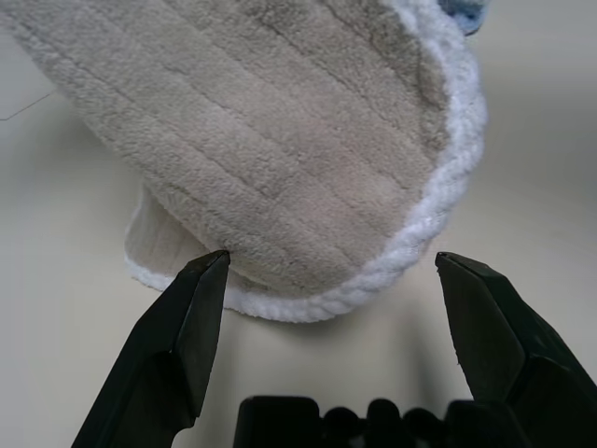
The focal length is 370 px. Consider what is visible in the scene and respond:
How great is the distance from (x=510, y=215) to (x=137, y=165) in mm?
185

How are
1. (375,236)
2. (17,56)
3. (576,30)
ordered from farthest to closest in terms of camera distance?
(17,56) > (576,30) > (375,236)

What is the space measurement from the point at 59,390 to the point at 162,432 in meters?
0.125

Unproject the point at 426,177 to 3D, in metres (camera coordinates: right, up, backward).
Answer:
(0.036, 0.015, -0.103)

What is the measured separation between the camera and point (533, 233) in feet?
0.615

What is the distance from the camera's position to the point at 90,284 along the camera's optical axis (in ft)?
0.665

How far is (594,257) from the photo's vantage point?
0.573 ft

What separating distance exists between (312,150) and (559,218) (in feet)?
0.509

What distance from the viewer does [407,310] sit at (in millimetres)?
170

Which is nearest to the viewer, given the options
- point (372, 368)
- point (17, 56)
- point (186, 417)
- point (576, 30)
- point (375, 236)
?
point (186, 417)

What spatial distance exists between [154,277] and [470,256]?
0.535 feet

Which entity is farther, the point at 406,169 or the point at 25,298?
the point at 25,298

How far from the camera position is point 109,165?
272mm

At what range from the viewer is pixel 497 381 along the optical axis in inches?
3.39

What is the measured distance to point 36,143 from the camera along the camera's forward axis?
0.307 m

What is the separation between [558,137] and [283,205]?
8.15 inches

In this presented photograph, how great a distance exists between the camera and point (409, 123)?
10.0cm

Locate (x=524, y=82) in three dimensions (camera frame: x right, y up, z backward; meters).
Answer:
(0.170, 0.110, -0.272)

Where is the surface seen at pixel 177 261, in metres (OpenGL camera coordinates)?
(-0.063, -0.017, -0.192)

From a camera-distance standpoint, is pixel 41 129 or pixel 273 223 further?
pixel 41 129

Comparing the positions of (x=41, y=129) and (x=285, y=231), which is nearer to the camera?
(x=285, y=231)

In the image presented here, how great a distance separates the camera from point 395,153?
105 mm

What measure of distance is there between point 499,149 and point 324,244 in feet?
0.557
